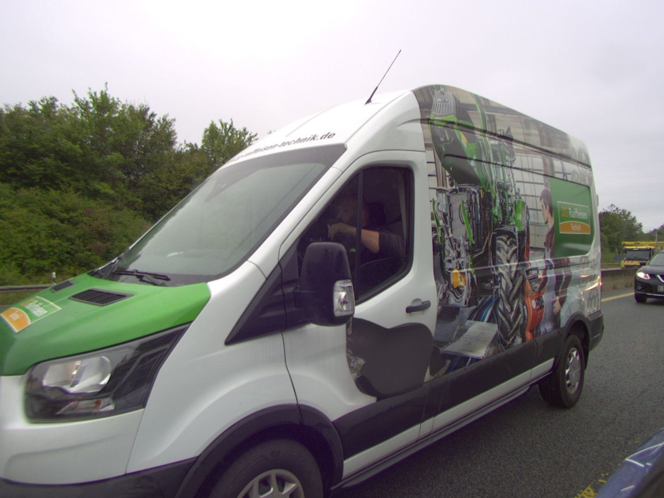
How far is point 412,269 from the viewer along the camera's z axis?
8.68ft

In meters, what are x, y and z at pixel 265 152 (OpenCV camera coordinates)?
(-0.48, -0.67, 3.05)

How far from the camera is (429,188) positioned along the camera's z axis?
2.77m

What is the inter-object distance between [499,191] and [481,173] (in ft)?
1.03

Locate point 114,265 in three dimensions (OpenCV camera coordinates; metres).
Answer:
(-1.57, 0.12, 2.97)

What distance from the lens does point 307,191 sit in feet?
7.04

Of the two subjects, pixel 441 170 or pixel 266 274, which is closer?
pixel 441 170

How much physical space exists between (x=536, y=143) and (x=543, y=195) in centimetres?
46

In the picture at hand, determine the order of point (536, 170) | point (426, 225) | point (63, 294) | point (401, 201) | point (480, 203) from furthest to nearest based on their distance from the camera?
point (536, 170), point (480, 203), point (401, 201), point (426, 225), point (63, 294)

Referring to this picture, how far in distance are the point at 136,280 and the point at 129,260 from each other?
2.87 ft

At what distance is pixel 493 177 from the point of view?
3.34 meters

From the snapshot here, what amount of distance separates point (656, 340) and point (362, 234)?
760 cm

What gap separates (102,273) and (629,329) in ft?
31.6

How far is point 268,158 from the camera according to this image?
283 cm

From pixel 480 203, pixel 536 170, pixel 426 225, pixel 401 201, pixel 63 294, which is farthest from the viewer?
pixel 536 170

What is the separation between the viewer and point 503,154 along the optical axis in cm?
343

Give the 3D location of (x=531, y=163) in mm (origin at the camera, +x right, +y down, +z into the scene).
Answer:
(1674, -693, 3800)

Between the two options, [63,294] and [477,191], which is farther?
[477,191]

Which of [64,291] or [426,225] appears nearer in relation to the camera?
[64,291]

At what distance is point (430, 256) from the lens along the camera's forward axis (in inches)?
107

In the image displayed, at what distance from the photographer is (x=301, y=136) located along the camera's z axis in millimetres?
2882

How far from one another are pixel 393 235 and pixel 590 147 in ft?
12.0

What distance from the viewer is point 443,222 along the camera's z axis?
281 cm
